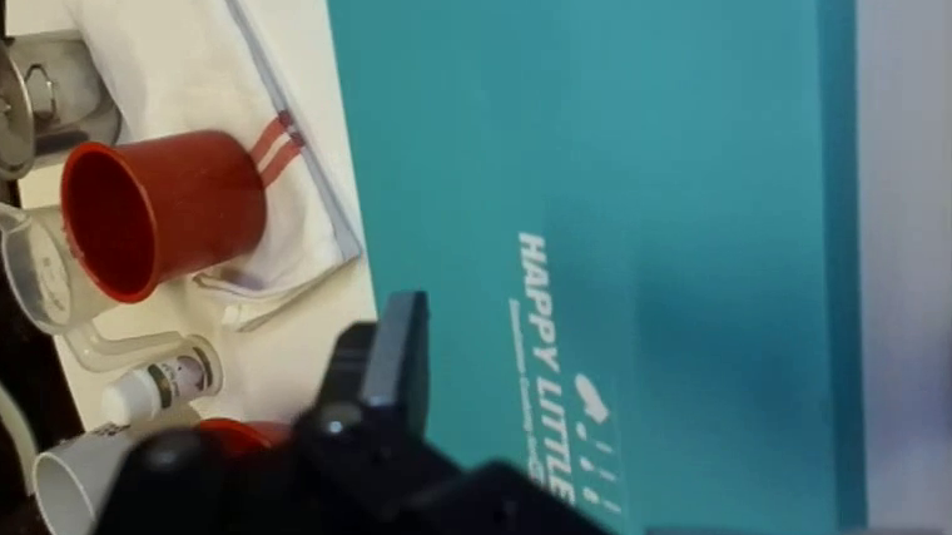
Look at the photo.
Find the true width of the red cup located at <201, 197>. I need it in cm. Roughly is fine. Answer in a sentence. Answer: The width of the red cup located at <201, 197> is 8 centimeters.
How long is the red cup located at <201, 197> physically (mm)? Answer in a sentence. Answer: The longest measurement of the red cup located at <201, 197> is around 119 millimeters.
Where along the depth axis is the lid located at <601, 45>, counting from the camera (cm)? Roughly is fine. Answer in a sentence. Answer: Relative to the camera, the lid located at <601, 45> sits at a depth of 17 centimeters.
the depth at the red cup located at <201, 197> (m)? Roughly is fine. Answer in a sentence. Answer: Measured from the camera, the red cup located at <201, 197> is 0.50 meters away.
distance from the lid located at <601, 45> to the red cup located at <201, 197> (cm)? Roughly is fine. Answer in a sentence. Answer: The actual distance between the lid located at <601, 45> and the red cup located at <201, 197> is close to 38 centimeters.
